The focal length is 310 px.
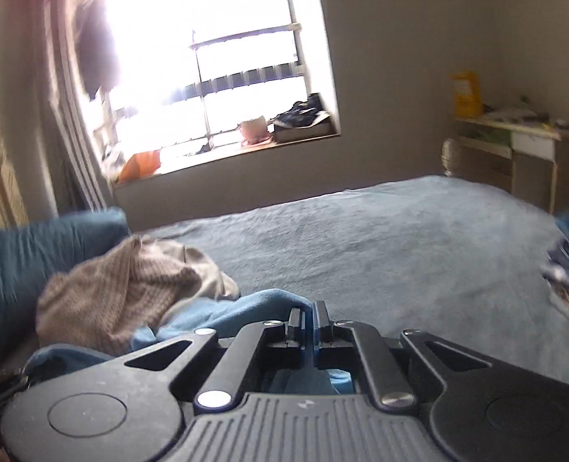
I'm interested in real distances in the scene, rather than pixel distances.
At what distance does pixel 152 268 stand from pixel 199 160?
1.331 meters

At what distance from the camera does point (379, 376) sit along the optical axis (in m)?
0.063

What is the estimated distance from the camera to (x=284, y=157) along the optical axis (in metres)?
1.715

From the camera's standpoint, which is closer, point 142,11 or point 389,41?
point 389,41

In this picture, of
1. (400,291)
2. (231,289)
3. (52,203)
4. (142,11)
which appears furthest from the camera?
(142,11)

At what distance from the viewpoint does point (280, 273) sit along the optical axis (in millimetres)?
673

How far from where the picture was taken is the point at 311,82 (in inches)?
86.88

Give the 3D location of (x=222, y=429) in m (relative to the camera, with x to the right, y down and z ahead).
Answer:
(-0.012, 0.035, 0.047)

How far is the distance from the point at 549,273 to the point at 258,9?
2.516 m

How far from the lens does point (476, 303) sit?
17.12 inches

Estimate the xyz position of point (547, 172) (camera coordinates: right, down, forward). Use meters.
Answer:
(1.161, -0.271, 1.007)

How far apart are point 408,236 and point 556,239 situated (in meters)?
0.384

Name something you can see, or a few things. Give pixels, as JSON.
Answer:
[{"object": "blue garment", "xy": [222, 314]}]

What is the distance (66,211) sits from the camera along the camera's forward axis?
1478 millimetres

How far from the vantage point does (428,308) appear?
461mm

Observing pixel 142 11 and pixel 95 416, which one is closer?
pixel 95 416

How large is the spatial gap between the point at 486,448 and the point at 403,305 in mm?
486

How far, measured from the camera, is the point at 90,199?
149.1cm
